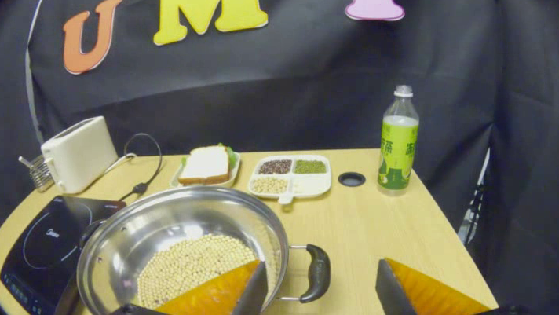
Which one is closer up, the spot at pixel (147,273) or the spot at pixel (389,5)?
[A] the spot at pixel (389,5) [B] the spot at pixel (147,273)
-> B
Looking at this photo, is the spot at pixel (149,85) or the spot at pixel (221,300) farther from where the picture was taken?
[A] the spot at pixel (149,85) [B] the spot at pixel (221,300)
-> A
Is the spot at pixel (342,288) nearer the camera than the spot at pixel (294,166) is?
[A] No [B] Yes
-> B
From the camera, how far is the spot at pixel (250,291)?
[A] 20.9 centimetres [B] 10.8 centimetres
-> B
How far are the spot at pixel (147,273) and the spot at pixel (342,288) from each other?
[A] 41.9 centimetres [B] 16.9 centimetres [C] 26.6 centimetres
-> C
